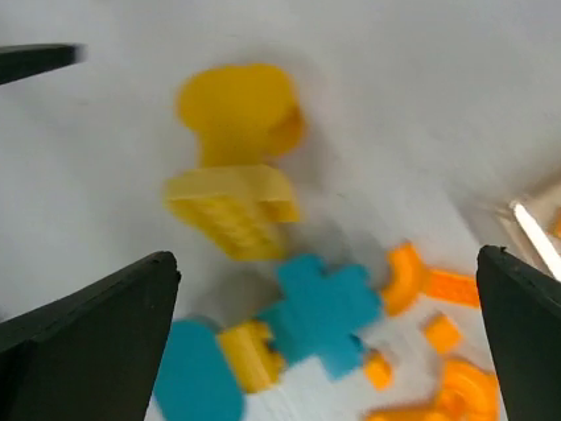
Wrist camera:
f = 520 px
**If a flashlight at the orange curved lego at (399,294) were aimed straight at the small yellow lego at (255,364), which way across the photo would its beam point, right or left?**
Left

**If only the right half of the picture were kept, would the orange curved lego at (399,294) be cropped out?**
No

